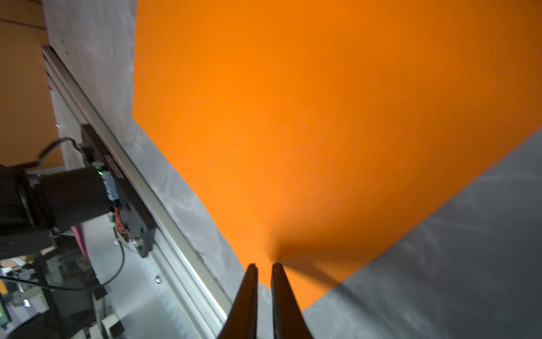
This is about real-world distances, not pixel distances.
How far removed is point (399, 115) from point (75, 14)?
0.342 m

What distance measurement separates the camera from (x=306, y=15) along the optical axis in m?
0.074

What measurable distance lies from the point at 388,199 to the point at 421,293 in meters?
0.037

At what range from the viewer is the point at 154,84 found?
0.150 m

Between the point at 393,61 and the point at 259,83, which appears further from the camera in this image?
the point at 259,83

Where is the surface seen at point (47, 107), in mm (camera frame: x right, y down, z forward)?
(-469, -116, 407)

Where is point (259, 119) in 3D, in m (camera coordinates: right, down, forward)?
(-0.003, -0.022, 0.097)

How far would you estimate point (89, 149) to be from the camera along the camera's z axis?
27.2 cm

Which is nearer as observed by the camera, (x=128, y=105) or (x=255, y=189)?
(x=255, y=189)

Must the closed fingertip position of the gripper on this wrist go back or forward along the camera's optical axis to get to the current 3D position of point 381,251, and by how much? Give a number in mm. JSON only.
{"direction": "back", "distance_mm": 17}

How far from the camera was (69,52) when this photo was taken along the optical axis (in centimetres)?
26.2

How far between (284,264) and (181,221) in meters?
0.113

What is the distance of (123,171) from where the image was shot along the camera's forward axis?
241mm

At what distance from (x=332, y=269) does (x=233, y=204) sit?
0.067 m

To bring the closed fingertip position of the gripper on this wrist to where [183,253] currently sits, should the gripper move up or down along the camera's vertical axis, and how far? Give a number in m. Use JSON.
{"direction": "down", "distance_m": 0.030}

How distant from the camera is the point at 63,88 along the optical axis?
1.062 feet

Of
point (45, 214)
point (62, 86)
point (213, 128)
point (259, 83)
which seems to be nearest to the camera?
point (259, 83)

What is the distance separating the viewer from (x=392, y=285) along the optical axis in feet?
0.257

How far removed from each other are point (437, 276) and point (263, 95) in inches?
3.82

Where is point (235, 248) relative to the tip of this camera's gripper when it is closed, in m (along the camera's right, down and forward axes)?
(-0.022, 0.005, 0.040)

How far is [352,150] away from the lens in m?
0.075

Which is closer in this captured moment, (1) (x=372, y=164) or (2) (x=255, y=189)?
(1) (x=372, y=164)

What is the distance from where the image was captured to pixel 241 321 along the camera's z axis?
6.0cm

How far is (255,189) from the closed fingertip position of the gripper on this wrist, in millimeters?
41

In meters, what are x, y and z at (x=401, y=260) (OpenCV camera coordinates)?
(0.053, 0.035, 0.074)

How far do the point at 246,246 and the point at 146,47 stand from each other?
156mm

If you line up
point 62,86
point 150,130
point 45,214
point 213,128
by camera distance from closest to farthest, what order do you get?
1. point 213,128
2. point 150,130
3. point 45,214
4. point 62,86
